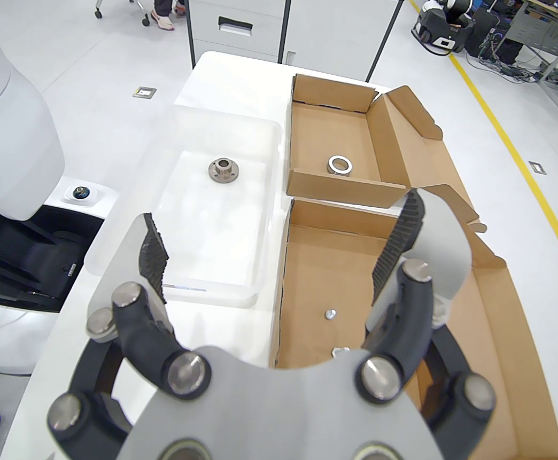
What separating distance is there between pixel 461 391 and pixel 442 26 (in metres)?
3.817

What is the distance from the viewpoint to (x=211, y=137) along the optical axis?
18.81 inches

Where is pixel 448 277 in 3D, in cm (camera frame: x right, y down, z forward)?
(5.8, 1.7, 8.7)

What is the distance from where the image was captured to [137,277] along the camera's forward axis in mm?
92

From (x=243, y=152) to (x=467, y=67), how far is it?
139.81 inches

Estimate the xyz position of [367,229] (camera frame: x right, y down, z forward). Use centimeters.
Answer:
(14.9, 0.0, 44.2)

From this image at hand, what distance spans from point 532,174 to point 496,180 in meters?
0.452

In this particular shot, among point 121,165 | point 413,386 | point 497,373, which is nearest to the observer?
point 413,386

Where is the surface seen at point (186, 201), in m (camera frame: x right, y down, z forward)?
(-0.163, -0.049, 0.440)

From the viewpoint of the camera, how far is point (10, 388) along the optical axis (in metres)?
0.836

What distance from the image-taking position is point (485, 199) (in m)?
1.579

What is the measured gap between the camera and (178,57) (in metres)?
1.895

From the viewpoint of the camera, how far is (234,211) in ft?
1.458

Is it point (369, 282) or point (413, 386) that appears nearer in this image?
point (413, 386)

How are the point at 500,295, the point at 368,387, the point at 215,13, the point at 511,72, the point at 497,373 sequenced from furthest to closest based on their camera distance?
the point at 511,72, the point at 215,13, the point at 500,295, the point at 497,373, the point at 368,387

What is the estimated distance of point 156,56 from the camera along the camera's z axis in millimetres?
1860

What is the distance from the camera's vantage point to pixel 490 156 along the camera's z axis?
1828 mm

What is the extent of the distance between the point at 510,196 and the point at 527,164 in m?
0.552

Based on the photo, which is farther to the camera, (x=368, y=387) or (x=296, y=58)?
(x=296, y=58)

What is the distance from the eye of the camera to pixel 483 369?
40.6 centimetres

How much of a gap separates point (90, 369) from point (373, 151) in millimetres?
608

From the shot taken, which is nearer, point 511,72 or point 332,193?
point 332,193

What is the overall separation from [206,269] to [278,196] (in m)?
0.180
